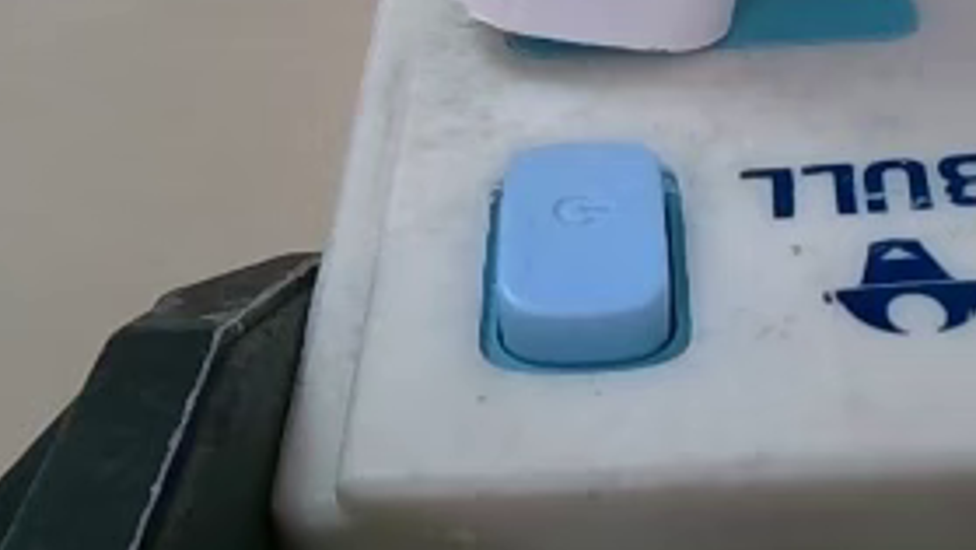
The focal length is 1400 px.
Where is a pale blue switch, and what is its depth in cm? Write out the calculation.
Position in the image: (585, 260)
Edge pixels: (494, 255), (669, 255)
Size in the image = 669 − 494 = 175 px
Actual size ≈ 1.1 cm
Depth = focal length × actual size / size in the image = 1400 × 1.1 / 175 = 8.8 cm
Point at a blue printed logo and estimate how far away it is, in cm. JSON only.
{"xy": [904, 267], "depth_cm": 8.8}
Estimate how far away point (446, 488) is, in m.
0.076
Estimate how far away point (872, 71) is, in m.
0.105
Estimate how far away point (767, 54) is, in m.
0.106
